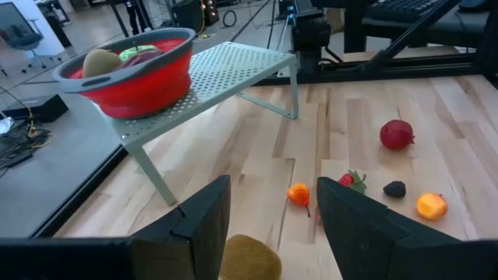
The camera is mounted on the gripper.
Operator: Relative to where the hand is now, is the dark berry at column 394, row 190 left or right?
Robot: Right.
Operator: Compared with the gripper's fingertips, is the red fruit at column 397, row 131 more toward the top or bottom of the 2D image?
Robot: Top.
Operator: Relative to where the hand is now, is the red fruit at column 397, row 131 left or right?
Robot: Right.
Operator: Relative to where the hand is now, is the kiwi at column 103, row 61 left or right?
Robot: Left.
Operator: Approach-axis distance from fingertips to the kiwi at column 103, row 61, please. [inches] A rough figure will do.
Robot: 10 in.
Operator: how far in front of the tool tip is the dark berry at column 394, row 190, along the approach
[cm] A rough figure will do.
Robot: 20 cm.
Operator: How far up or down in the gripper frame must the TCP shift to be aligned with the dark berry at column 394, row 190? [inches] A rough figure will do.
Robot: 5 in down.
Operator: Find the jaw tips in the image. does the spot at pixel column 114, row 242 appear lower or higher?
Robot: Lower.
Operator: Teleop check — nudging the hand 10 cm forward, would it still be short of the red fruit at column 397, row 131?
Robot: Yes.
